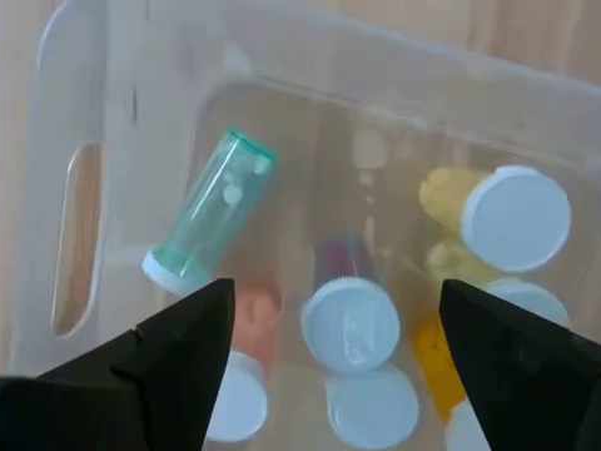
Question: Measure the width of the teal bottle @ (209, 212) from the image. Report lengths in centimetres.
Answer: It measures about 2.5 cm.

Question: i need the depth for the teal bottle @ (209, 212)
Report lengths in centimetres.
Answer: Approximately 15.5 cm.

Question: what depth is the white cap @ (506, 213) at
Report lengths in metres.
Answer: I'd estimate 0.103 m.

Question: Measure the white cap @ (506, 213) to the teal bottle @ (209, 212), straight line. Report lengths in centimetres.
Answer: approx 10.3 cm

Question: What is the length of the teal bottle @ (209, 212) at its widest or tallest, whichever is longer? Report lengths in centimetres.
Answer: I'd say 6.3 cm.

